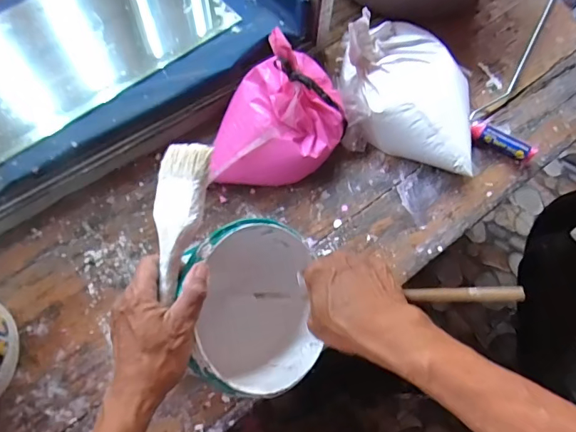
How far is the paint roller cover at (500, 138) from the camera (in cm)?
70.9
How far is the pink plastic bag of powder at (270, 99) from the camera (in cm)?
65.2
